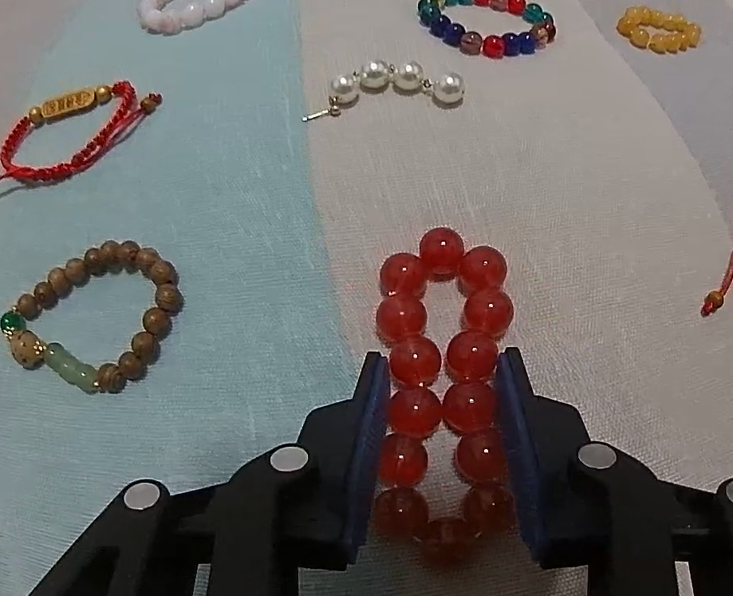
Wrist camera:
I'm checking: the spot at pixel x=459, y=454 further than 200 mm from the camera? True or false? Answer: false
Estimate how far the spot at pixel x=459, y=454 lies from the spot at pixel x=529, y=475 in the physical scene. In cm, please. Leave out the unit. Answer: 4.3
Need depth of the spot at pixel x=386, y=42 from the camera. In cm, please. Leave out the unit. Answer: 19.4
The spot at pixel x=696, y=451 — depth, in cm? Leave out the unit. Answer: 11.5
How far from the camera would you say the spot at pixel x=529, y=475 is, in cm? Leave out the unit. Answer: 7.7
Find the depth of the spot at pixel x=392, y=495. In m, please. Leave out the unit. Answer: 0.116
